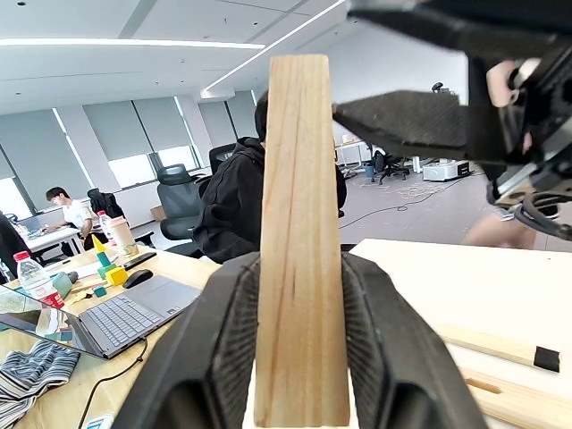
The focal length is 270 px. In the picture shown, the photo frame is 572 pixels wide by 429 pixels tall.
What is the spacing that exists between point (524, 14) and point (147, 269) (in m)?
1.08

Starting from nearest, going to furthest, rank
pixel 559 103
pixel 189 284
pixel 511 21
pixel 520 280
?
pixel 511 21
pixel 559 103
pixel 520 280
pixel 189 284

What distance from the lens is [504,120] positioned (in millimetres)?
125

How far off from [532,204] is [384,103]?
0.340 ft

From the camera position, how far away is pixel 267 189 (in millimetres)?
99

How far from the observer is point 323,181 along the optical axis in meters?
0.10

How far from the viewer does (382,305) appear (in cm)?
6.6

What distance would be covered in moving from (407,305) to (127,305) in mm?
863

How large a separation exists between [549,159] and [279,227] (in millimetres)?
119

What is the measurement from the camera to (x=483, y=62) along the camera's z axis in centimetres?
12.4

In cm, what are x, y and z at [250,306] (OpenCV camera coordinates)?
(-1.3, 2.0, 7.8)

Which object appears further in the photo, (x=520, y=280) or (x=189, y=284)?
(x=189, y=284)

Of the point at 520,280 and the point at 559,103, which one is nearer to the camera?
the point at 559,103

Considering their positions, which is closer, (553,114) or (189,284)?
(553,114)

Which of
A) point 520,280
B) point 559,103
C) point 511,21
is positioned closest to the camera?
point 511,21

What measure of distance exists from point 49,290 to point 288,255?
1042 millimetres

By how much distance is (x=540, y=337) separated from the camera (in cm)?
34.8

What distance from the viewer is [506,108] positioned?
0.12m

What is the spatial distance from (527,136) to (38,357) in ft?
2.78

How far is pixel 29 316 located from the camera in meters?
0.55

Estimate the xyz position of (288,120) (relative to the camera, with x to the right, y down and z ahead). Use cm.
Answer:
(-0.3, -4.6, 10.8)

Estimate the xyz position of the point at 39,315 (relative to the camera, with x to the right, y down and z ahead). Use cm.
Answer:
(-56.2, 17.2, 59.2)

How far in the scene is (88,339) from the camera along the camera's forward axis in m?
0.61
